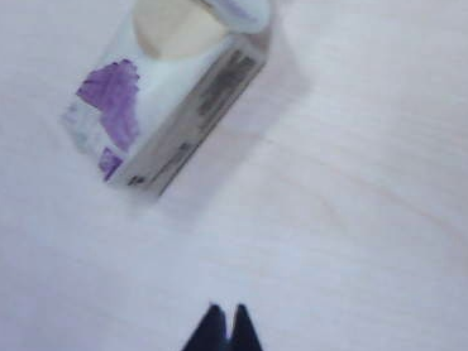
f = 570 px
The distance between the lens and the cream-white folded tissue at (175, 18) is 21.8 centimetres.
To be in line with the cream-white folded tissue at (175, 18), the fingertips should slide 3.6 centimetres left.
